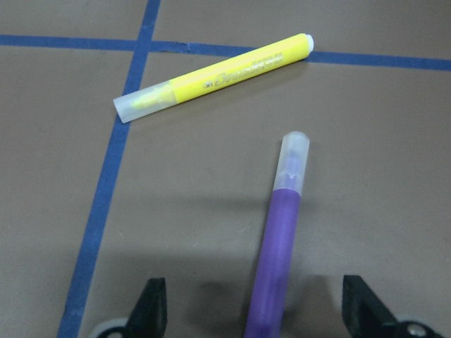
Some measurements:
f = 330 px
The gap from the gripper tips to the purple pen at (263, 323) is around 1.7 centimetres.
